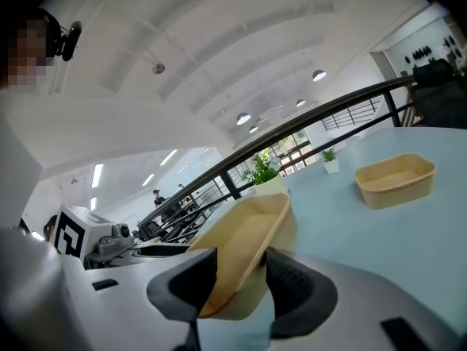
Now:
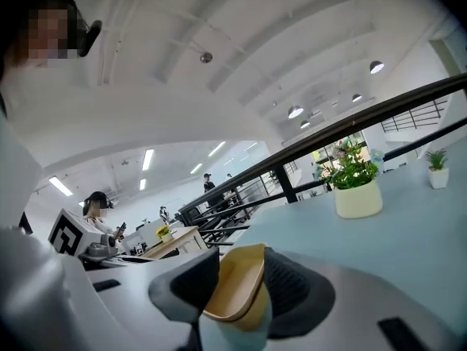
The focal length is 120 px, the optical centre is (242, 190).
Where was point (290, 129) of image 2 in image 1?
[240, 133]
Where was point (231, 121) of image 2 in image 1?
[181, 129]
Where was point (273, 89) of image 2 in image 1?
[223, 97]
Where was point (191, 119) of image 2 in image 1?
[141, 129]
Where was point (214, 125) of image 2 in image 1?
[165, 134]
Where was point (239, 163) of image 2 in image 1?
[192, 170]
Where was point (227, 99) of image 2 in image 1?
[178, 107]
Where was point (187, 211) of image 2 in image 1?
[146, 225]
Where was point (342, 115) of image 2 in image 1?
[287, 119]
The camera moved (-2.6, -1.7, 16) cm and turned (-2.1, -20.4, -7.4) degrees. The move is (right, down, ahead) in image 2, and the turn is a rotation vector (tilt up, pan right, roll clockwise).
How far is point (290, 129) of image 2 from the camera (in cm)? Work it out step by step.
Match in image 1: (240, 133)
Lens distortion: too large to triangulate
Depth by eye ≈ 547.5 cm
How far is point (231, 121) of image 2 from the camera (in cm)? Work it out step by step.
Match in image 1: (181, 129)
Lens distortion: too large to triangulate
Depth by eye ≈ 305.8 cm
